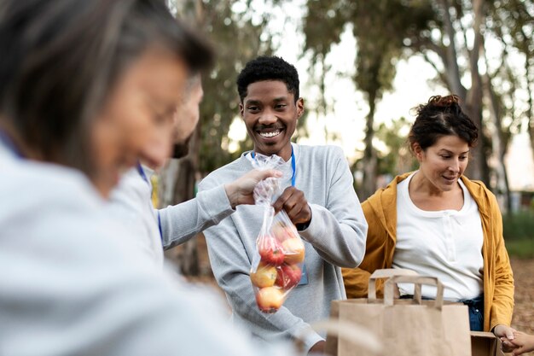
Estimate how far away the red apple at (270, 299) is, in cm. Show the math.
Edge pixels: (256, 299), (284, 299)
Actual size ~ 10.0 cm
Size in the image = 284 - 256 = 28 px
Focal length ~ 670 px
Depth = focal length * actual size / size in the image = 670 * 10.0 / 28 = 239.3 cm
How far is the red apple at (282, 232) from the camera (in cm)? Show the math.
Edge pixels: (273, 231), (295, 231)
Actual size ~ 8.2 cm
Size in the image = 295 - 273 = 22 px
Depth = focal length * actual size / size in the image = 670 * 8.2 / 22 = 249.7 cm
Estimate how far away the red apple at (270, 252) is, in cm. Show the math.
Edge pixels: (270, 236), (270, 265)
Actual size ~ 10.5 cm
Size in the image = 265 - 236 = 29 px
Depth = focal length * actual size / size in the image = 670 * 10.5 / 29 = 242.6 cm
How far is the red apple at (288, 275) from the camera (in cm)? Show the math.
Edge pixels: (277, 277), (301, 277)
Actual size ~ 9.0 cm
Size in the image = 301 - 277 = 24 px
Depth = focal length * actual size / size in the image = 670 * 9.0 / 24 = 251.2 cm
